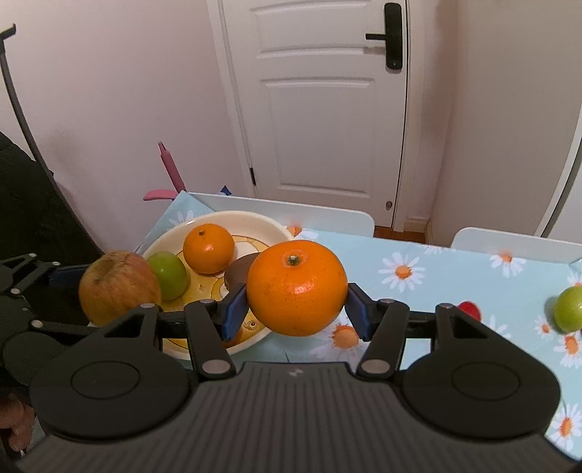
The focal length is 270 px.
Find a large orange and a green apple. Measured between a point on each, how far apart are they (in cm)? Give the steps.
Large orange: pixel (295, 281), depth ~ 11.7 cm
Green apple: pixel (168, 268), depth ~ 27.0 cm
Gap in the image plane ~ 13.9 cm
Depth gap = 27.0 - 11.7 = 15.3 cm
Straight-line distance = sqrt(gap in the image plane**2 + depth gap**2) = sqrt(13.9**2 + 15.3**2) = 20.7 cm
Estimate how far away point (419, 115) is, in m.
0.983
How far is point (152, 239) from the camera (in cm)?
32.3
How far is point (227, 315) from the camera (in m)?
0.100
